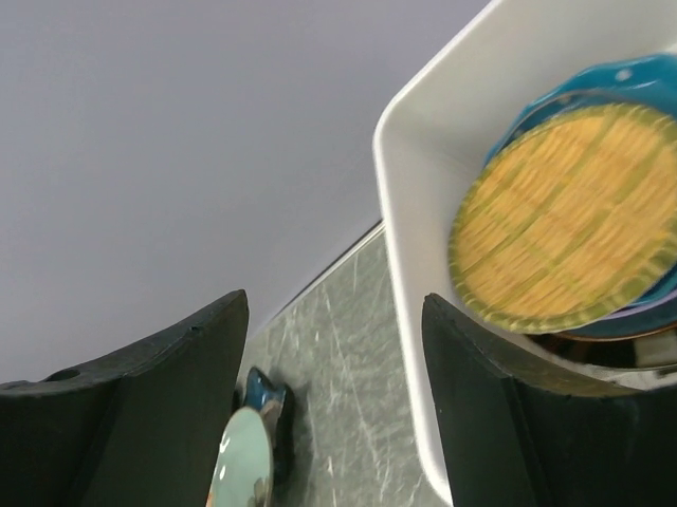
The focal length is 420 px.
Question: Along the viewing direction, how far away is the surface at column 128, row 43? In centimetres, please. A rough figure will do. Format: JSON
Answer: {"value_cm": 38}

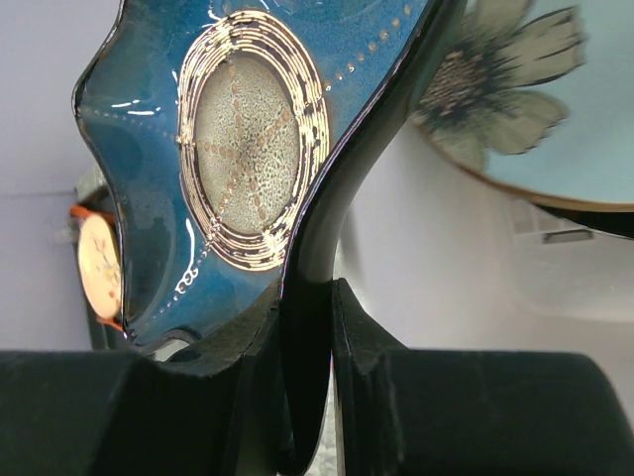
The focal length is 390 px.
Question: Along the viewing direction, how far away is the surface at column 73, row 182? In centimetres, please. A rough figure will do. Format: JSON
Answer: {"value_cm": 85}

